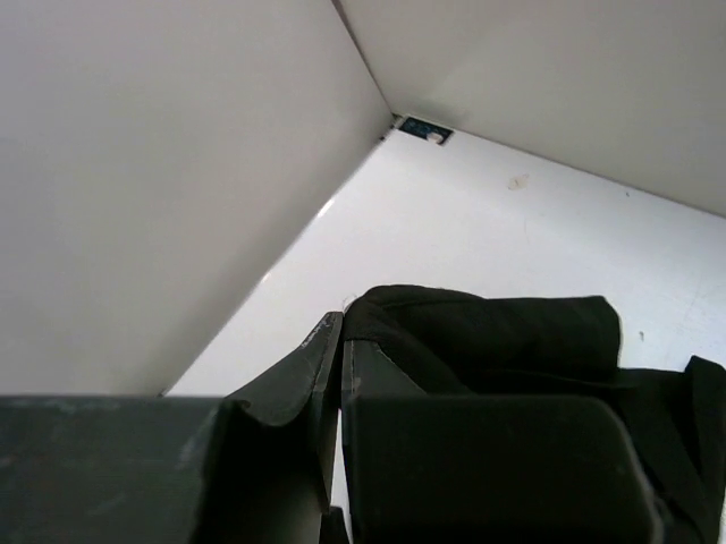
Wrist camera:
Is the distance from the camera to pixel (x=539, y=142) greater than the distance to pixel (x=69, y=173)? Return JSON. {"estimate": true}
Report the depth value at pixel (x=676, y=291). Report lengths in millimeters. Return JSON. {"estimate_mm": 485}
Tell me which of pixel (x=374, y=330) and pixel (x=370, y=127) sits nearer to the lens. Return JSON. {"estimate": "pixel (x=374, y=330)"}
